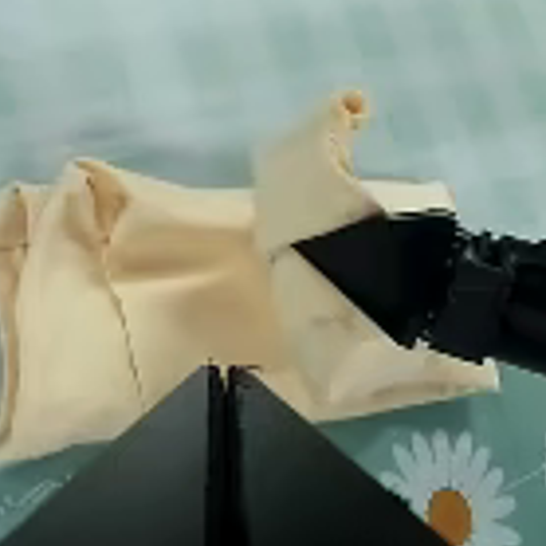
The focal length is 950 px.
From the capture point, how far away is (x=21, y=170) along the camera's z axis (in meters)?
0.540

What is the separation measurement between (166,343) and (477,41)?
0.390 m

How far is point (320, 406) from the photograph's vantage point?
0.590m

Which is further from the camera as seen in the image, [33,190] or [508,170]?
[508,170]

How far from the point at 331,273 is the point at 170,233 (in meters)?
0.146

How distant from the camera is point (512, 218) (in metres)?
0.738

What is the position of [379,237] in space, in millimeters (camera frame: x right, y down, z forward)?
(50, -17, 451)

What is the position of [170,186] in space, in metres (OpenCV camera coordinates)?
(-0.064, -0.054, 0.587)

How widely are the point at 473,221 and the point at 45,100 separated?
0.333m

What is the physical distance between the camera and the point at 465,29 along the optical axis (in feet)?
2.523

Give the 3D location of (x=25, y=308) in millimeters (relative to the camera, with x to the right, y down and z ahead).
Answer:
(-137, 20, 520)

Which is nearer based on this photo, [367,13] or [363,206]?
[363,206]

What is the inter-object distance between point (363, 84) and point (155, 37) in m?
0.166

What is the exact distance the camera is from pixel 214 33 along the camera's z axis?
2.092 feet

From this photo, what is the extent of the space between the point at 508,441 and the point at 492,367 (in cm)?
5.4

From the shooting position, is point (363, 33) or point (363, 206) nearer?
point (363, 206)

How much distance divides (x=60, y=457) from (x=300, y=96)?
30.3 centimetres

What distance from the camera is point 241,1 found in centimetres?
65.7

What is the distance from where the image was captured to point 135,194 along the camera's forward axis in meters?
0.562

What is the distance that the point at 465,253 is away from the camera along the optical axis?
1.464 ft

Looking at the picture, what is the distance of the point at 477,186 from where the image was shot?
727mm
